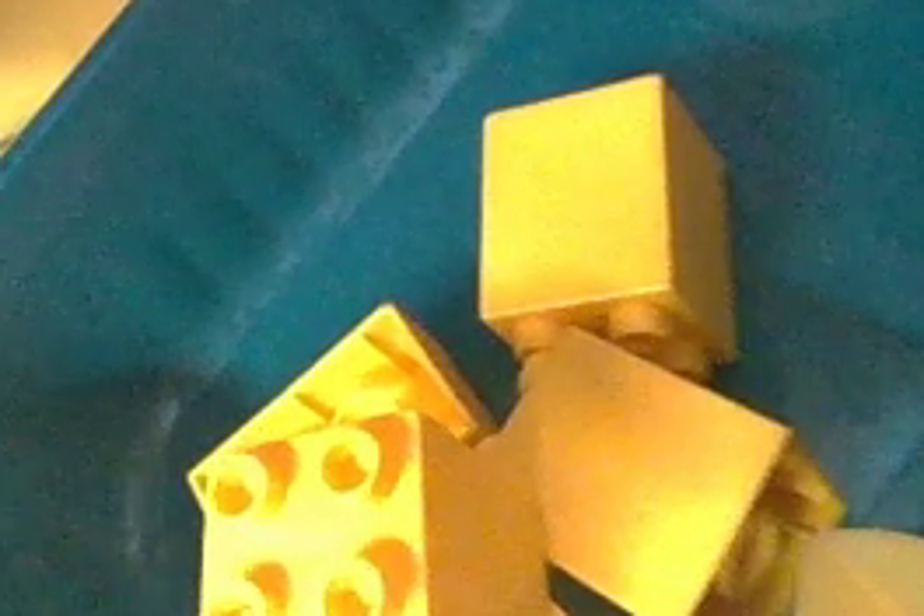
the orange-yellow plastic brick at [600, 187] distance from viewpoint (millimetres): 220
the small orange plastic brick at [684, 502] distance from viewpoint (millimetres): 187
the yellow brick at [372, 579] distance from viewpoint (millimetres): 166
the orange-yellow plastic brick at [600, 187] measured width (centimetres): 4.1
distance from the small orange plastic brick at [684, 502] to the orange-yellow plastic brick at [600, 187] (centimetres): 5.3
